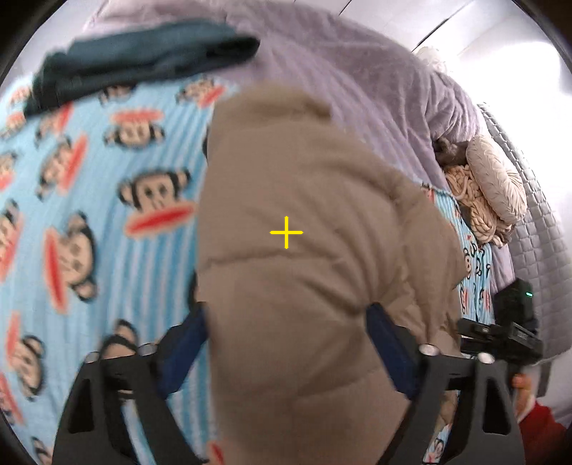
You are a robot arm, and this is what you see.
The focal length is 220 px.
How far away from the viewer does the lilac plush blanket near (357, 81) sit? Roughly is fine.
approximately 53 centimeters

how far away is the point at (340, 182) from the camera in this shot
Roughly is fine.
approximately 14 centimeters

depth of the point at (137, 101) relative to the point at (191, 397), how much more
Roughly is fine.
approximately 6 centimeters

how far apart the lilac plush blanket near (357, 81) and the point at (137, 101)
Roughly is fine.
approximately 63 centimeters

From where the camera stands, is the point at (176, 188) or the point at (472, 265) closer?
the point at (176, 188)

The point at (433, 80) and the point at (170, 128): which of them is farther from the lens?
the point at (433, 80)

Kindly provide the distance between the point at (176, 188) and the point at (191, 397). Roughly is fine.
approximately 19 centimeters

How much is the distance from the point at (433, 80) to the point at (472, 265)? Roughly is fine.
approximately 63 centimeters

